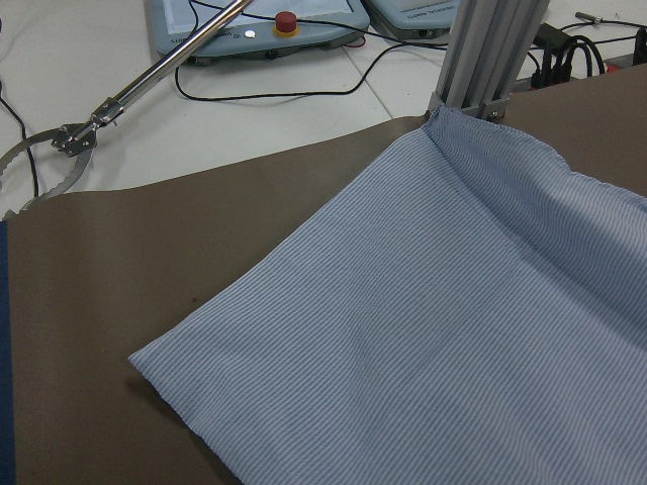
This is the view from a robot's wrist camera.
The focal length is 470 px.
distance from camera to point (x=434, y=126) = 41 cm
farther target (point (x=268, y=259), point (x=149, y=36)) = point (x=149, y=36)
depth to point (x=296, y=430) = 27 cm
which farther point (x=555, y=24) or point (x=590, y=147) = point (x=555, y=24)
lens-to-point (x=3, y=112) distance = 58 cm
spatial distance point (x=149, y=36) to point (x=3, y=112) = 23 cm
